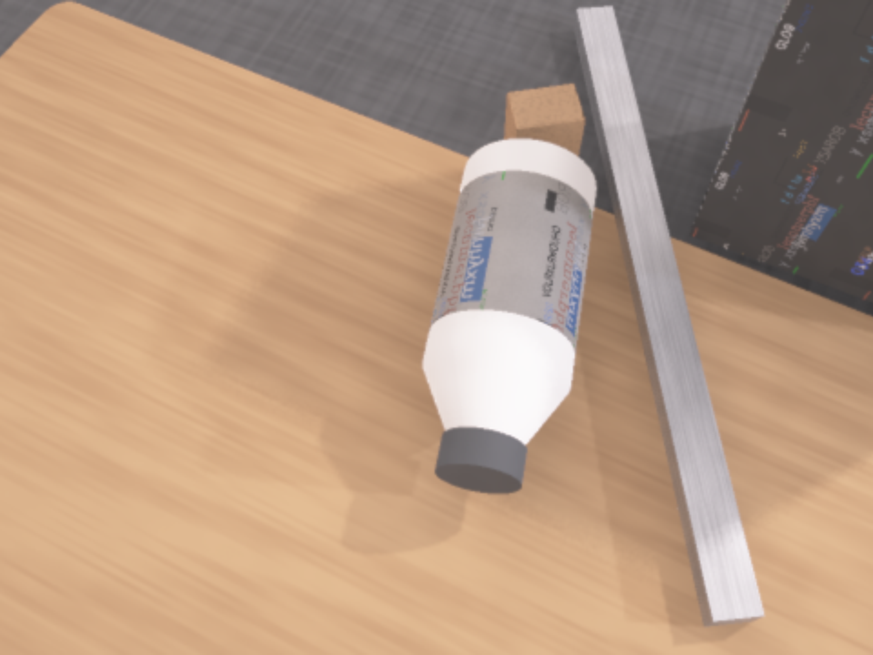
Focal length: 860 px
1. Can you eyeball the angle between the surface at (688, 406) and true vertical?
roughly 90 deg
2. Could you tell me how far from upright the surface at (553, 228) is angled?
roughly 63 deg
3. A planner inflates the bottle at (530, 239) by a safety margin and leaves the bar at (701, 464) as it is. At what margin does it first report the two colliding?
roughly 1.5cm
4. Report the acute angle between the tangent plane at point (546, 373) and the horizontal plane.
roughly 52 deg
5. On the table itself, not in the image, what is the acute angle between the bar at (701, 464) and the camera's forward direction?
roughly 2 deg
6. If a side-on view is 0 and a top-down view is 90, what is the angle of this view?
roughly 63 deg
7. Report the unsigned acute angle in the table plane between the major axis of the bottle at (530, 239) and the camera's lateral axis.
roughly 79 deg
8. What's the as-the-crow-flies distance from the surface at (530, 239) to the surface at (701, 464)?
roughly 10.1cm
